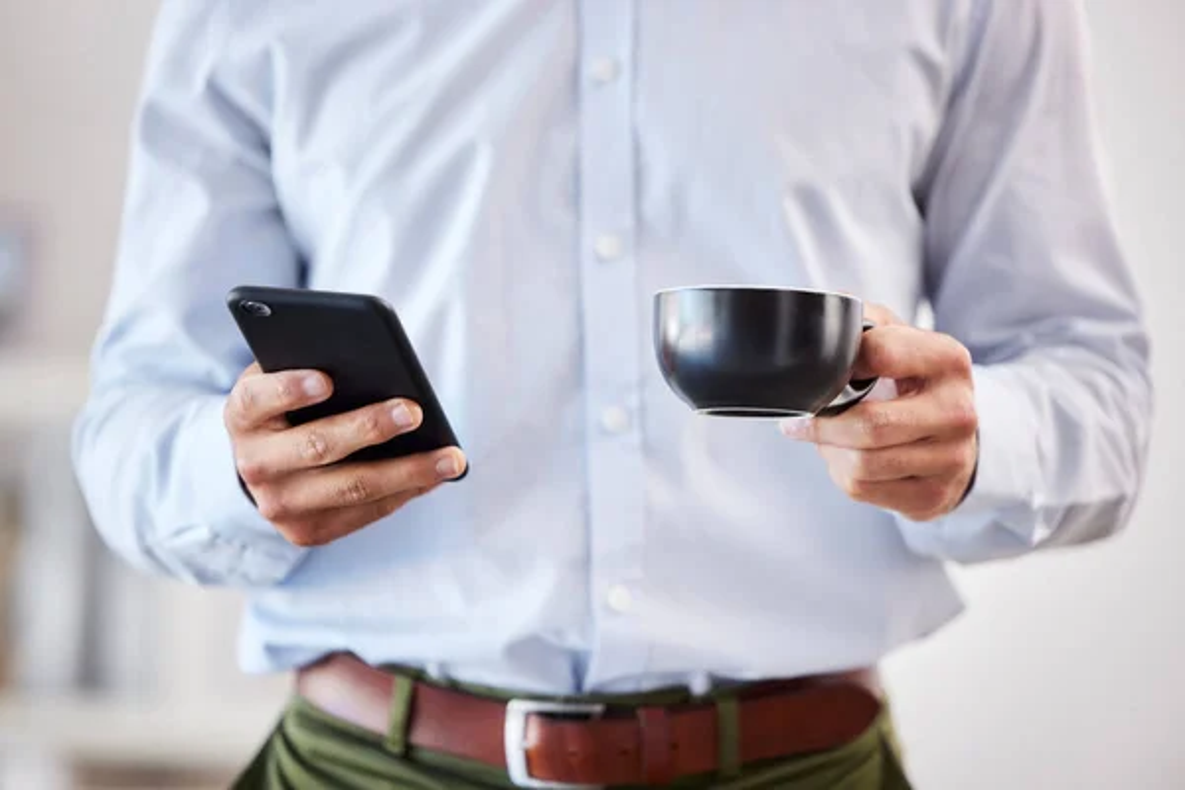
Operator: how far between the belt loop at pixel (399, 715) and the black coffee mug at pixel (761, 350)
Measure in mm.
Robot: 337 mm
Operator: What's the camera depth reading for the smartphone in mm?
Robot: 939 mm
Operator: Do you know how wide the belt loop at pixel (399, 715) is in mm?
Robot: 9 mm
